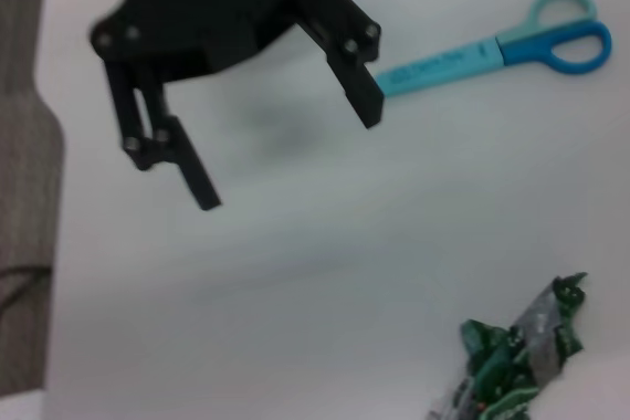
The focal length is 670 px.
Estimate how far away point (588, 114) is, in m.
0.326
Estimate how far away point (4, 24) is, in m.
1.579
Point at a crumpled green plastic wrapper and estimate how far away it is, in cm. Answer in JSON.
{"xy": [515, 360], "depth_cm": 25.9}
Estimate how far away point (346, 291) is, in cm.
30.6
